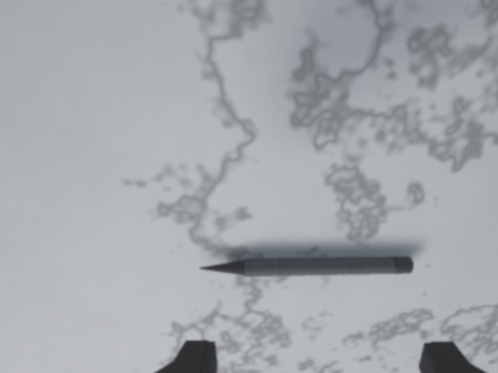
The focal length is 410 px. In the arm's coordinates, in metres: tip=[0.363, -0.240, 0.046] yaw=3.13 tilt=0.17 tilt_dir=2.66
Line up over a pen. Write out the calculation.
Pen: pixel (315, 266)
Going straight down, the gripper lands at: (288, 237)
Offset right in the image ≈ 0.012 m
Offset up in the image ≈ -0.012 m
Image right, in the arm's axes = (cos(yaw), sin(yaw)) = (cos(3.13), sin(3.13)) = (-1.000, 0.012)
Image up, in the arm's axes = (-sin(yaw), cos(yaw)) = (-0.012, -1.000)
Move = offset right × image right + offset up × image up = 0.012 × (-1.000, 0.012) + (-0.012) × (-0.012, -1.000) = (-0.012, 0.012) m
Target = tip + move = (0.363, -0.240) + (-0.012, 0.012) = (0.351, -0.228) m
Length of the move = √((-0.012)² + 0.012²) = 0.017 m
Lined up before the move (within 0.02 m)? 0.017 < 0.02, so yes
